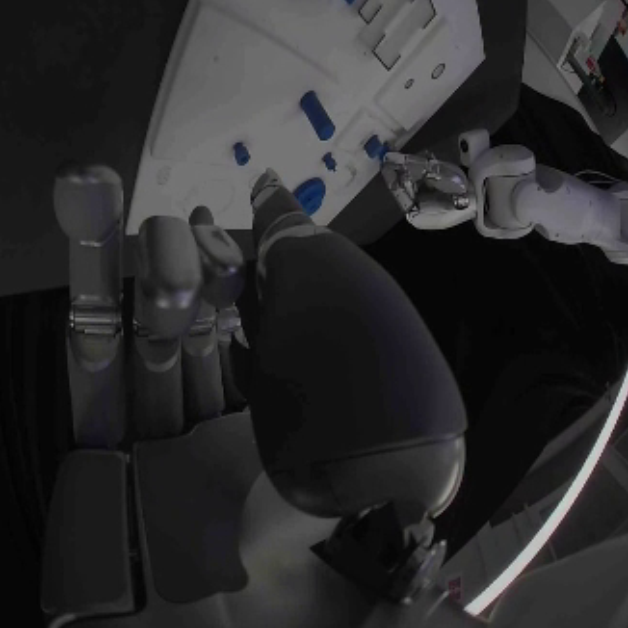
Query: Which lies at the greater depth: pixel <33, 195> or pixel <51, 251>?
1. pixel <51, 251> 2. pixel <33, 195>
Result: 1. pixel <51, 251>
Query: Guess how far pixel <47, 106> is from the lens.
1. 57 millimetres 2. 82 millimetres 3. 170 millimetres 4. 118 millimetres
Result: 2. 82 millimetres
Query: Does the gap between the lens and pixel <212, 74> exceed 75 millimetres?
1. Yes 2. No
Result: 1. Yes
